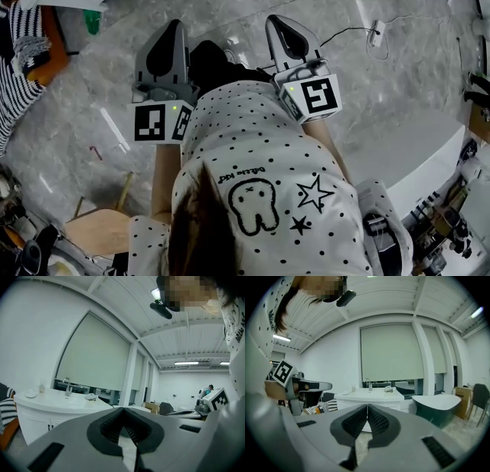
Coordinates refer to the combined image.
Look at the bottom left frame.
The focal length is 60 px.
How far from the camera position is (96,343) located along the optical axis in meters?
1.252

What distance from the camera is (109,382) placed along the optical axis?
1500 millimetres

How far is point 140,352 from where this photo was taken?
258.2 cm

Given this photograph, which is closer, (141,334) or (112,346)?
(112,346)

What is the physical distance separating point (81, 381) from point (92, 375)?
23.3cm

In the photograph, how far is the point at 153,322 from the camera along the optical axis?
1464 mm

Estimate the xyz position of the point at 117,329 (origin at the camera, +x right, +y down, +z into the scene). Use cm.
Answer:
(-14.3, -126.4, 162.9)

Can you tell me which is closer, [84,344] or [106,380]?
[84,344]

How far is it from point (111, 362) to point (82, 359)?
683 millimetres

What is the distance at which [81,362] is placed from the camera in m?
1.043

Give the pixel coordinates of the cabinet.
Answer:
(42, 417)

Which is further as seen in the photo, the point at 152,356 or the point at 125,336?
the point at 152,356

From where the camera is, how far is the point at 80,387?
148.7cm

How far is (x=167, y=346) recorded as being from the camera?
222.3 cm

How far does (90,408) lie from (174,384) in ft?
15.576

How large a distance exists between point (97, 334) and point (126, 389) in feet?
5.077

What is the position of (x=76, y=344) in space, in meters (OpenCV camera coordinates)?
(-0.843, -0.544, 0.963)

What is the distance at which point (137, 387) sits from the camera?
2.413 metres
